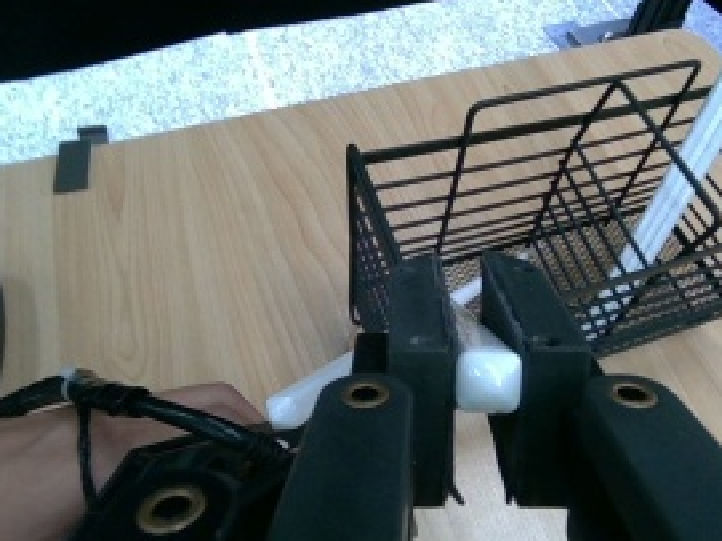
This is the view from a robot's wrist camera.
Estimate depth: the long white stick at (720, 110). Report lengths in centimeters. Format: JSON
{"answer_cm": 25.0}
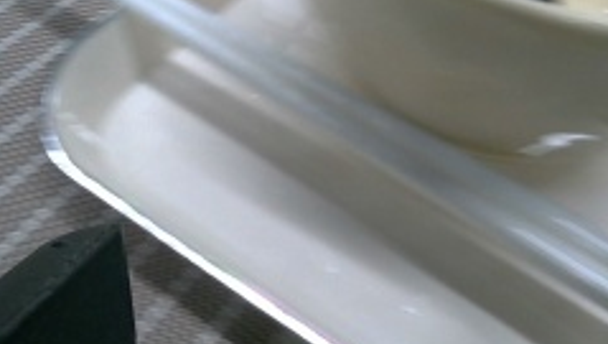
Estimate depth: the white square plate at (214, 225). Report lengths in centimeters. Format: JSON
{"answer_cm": 13.1}
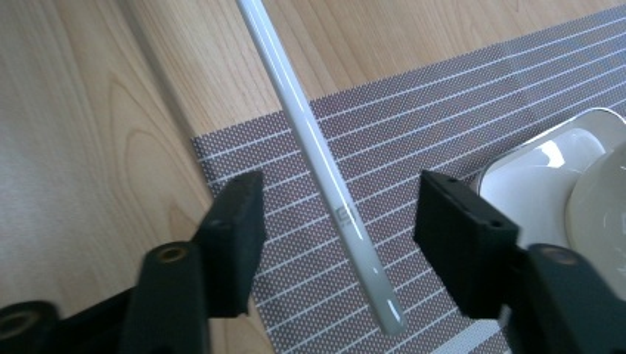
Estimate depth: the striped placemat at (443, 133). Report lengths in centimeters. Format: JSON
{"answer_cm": 20.3}
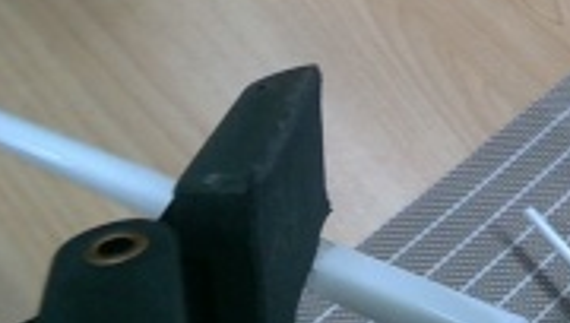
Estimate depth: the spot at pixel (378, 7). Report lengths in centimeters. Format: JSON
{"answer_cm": 30.5}
